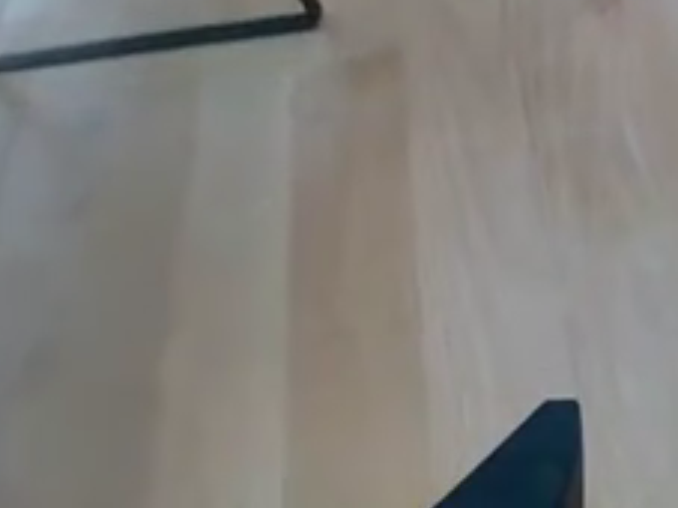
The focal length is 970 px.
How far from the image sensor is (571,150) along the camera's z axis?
32.5cm

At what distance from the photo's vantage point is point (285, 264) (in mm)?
355

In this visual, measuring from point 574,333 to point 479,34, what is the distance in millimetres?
155

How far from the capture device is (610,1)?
362 millimetres

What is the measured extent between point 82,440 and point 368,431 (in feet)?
0.35

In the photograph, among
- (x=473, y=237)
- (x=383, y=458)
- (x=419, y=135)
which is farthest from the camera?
(x=419, y=135)

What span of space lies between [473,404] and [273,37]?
0.23 metres

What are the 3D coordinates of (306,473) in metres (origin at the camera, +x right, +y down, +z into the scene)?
(-0.008, 0.065, 0.295)

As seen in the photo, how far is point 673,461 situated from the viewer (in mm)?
242

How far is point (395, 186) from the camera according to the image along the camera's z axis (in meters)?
0.35

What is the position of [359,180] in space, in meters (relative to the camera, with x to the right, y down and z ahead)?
(0.009, -0.027, 0.365)

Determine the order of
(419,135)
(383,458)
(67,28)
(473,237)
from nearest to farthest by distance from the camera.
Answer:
1. (383,458)
2. (473,237)
3. (419,135)
4. (67,28)

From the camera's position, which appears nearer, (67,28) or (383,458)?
(383,458)

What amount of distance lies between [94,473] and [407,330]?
4.41 inches

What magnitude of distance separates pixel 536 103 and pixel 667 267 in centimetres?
9.5

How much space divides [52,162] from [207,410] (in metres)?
0.18

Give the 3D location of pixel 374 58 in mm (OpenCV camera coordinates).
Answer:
(16, -80, 406)

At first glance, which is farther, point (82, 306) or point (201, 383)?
point (82, 306)

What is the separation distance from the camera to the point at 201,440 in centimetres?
32.3

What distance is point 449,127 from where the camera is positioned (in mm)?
360

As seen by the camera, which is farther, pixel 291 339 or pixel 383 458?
pixel 291 339

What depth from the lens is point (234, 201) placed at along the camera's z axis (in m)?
0.39

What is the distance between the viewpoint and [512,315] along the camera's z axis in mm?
295
